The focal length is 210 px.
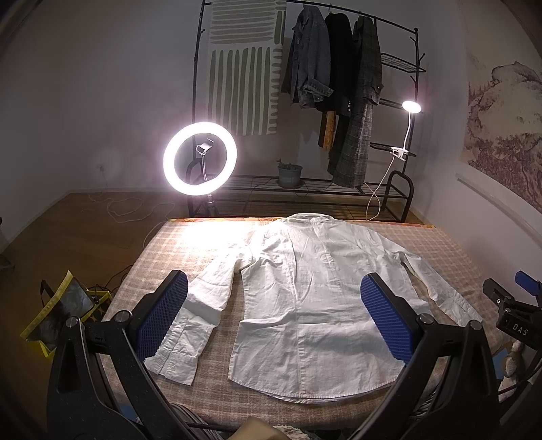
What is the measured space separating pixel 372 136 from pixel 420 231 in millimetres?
1085

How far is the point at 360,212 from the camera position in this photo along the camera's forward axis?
1497mm

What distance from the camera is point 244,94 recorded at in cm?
101.7

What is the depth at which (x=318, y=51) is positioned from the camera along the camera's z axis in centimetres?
87.8

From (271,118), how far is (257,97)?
0.142m

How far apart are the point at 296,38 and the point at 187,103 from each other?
1045 millimetres

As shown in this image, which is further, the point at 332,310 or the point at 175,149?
the point at 175,149

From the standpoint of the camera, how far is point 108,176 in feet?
6.034

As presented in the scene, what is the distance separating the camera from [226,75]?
0.973 metres

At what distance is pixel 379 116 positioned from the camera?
1.403 m

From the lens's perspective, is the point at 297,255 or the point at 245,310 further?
the point at 297,255

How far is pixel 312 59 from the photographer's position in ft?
2.934

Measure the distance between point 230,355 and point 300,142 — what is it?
1467 millimetres

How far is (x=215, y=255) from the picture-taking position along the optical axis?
0.585m

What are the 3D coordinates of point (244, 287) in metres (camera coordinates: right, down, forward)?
(-0.063, 0.164, 0.462)

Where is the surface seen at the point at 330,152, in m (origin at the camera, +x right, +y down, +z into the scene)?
(0.337, -0.365, 1.128)

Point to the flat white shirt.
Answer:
(315,291)

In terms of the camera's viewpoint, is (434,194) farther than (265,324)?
Yes
